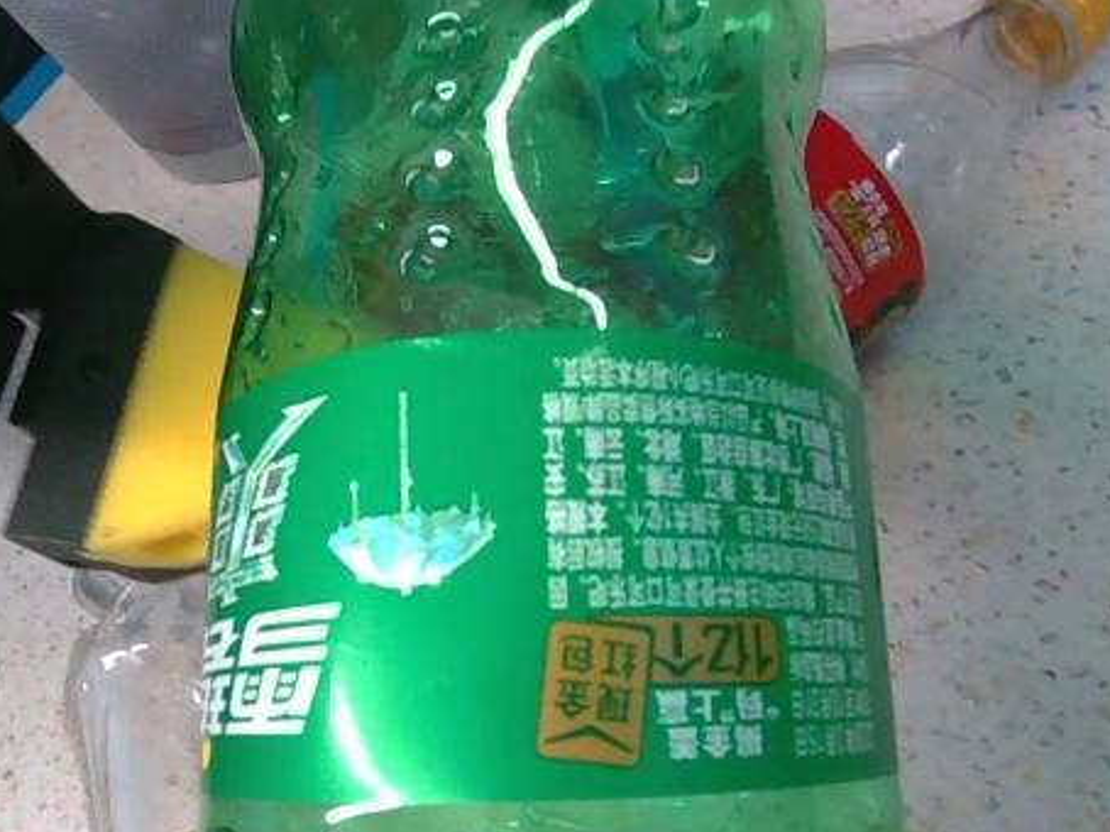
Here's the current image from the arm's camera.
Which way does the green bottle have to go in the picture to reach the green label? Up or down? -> Up
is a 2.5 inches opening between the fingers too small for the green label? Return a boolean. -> False
